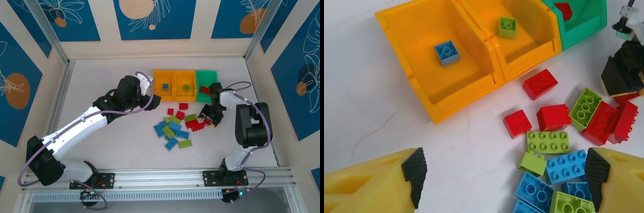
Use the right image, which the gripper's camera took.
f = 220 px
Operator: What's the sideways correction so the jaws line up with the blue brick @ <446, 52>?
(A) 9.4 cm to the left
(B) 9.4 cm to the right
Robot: A
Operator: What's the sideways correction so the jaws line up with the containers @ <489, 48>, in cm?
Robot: 1.9 cm to the left.
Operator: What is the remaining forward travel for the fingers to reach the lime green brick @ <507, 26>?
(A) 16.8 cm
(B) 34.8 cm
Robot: B
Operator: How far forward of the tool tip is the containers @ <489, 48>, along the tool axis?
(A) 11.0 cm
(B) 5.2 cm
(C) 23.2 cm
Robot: C
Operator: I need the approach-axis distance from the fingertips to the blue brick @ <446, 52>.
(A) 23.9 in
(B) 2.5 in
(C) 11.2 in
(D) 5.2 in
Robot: C
